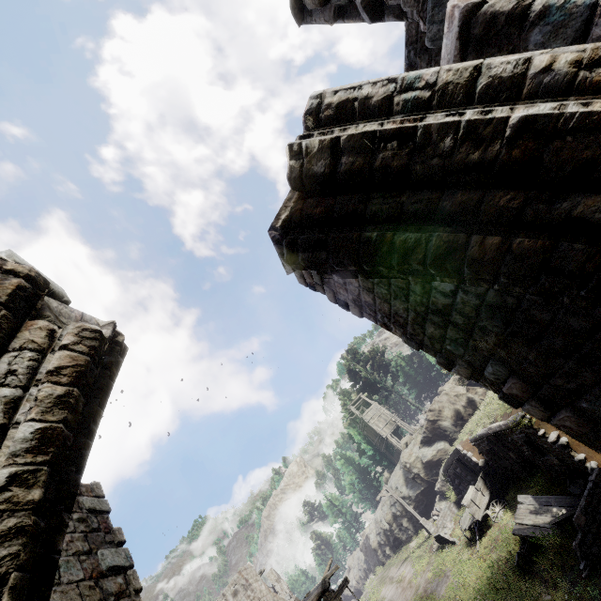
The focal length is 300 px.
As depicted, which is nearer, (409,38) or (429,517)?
(409,38)

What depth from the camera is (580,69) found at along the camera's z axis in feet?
3.83

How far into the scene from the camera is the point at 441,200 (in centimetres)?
139

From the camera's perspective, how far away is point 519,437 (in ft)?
39.3

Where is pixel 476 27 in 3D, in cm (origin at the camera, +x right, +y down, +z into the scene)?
(146, -227, 250)

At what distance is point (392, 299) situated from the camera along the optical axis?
20.7 ft

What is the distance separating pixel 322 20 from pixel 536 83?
5605 mm

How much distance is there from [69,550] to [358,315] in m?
7.11

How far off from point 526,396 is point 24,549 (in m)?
6.66

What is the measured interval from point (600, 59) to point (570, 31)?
1.64 metres

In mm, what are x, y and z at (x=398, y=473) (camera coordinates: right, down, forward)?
(10777, 19027, 33000)

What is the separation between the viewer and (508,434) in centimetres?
1296

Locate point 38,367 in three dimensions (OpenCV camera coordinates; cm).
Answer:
(-133, 34, 153)

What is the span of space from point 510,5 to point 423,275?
2.32 meters

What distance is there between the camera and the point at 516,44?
2.40 meters

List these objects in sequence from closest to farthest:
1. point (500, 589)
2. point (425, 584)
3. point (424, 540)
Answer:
point (500, 589), point (425, 584), point (424, 540)

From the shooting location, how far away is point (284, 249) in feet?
5.63

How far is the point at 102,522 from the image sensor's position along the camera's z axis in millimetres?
5848

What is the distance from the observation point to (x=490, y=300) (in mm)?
4465

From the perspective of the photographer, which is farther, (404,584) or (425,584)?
(404,584)

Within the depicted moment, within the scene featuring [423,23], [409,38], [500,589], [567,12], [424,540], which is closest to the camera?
[567,12]

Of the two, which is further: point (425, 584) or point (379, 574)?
point (379, 574)

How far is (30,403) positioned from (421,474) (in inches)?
1336
